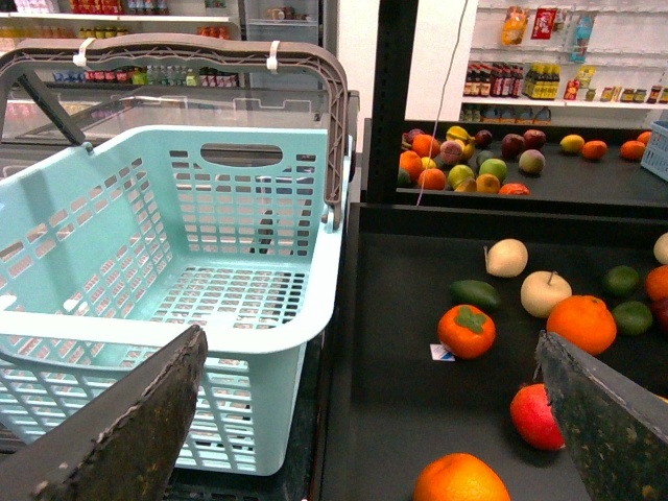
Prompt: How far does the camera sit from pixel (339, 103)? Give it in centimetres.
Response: 29.5 cm

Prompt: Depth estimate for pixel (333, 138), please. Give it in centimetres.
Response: 29.4 cm

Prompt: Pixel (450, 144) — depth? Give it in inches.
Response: 56.7 in

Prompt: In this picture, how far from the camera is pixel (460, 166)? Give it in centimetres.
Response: 125.2 cm

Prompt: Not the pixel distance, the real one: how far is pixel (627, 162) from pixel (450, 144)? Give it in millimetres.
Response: 710 mm

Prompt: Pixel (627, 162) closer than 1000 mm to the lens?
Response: No

